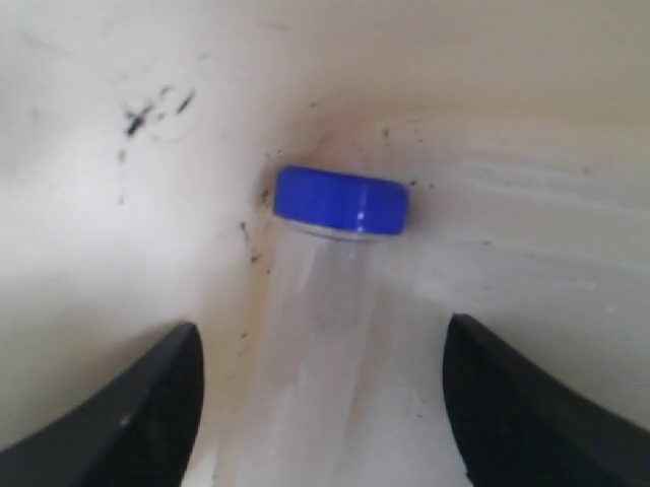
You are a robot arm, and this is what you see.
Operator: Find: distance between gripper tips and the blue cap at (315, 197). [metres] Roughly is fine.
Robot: 0.04
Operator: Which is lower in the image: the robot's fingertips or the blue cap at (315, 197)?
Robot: the robot's fingertips
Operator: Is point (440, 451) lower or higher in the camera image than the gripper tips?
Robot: lower
